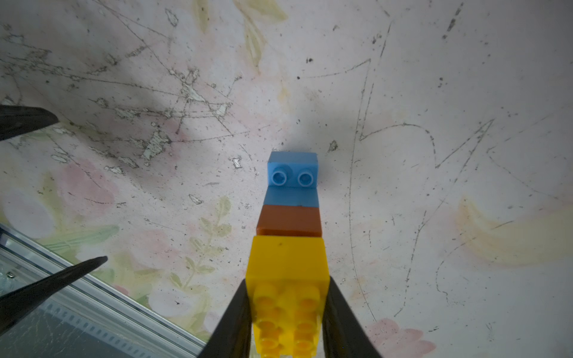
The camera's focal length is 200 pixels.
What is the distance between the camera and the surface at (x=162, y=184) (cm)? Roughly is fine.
20 cm

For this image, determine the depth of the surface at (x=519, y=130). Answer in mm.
159 mm

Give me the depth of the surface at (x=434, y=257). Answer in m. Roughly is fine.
0.22 m

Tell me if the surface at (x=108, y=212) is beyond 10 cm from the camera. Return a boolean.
true

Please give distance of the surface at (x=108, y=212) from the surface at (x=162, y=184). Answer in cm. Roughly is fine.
8 cm

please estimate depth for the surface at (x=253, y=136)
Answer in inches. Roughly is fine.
7 in

